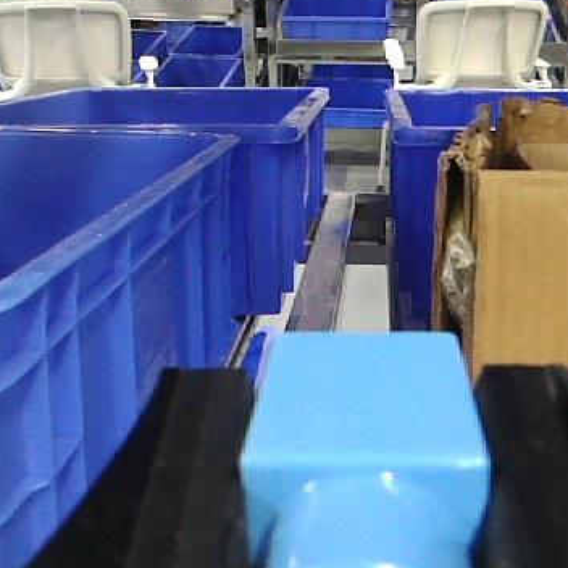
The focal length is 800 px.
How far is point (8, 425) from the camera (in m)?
0.268
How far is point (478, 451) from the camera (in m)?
0.091
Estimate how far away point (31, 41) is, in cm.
209.0
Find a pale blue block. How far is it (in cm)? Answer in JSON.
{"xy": [360, 404], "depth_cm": 10.0}
